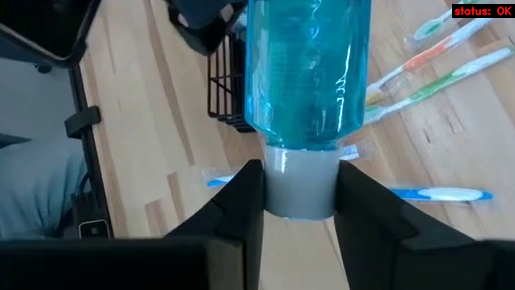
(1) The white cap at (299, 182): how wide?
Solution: 20 mm.
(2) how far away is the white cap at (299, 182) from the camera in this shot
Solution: 88 mm.
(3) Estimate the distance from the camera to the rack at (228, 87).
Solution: 424 mm.
